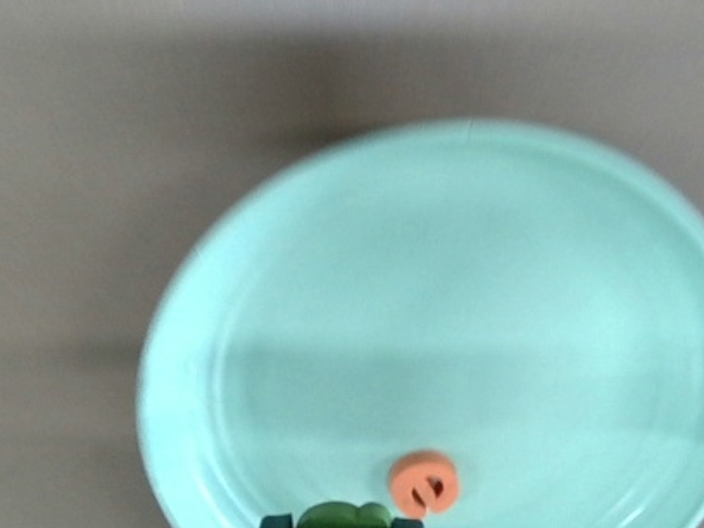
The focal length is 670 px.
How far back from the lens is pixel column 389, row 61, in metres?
It's roughly 0.198 metres from the lens.
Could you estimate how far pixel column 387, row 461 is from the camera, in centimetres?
Around 24.0 centimetres.
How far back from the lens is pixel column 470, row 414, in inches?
Roughly 9.2 inches from the viewpoint.
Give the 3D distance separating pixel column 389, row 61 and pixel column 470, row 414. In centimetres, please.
Roughly 12.2 centimetres.
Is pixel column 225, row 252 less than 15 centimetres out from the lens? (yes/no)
no
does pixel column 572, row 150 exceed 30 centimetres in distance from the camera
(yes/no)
no
